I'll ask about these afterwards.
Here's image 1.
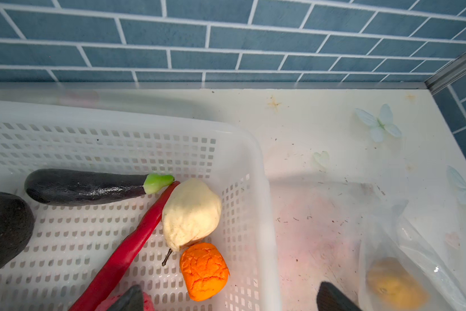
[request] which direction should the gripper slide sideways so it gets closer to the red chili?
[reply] left
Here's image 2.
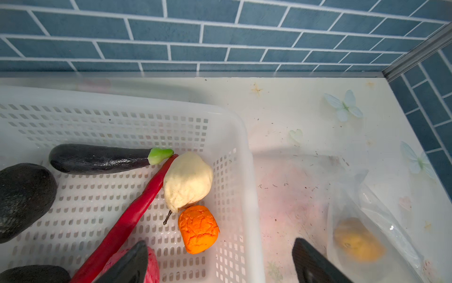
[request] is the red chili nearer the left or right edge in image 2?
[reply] left
